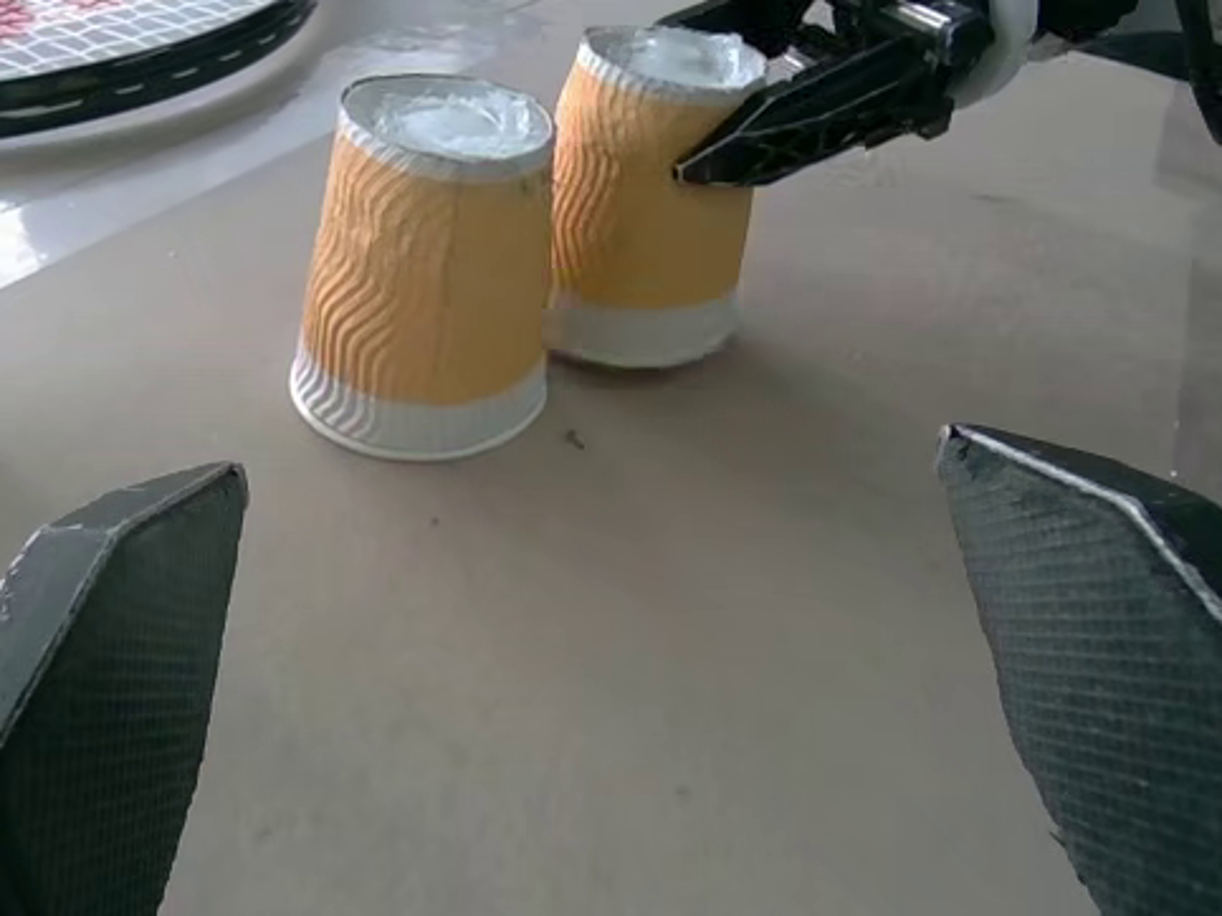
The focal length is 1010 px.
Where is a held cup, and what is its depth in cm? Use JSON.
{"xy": [641, 203], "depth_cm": 28.2}
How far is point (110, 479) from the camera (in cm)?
24.4
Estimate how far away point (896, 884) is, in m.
0.188
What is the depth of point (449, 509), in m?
0.253
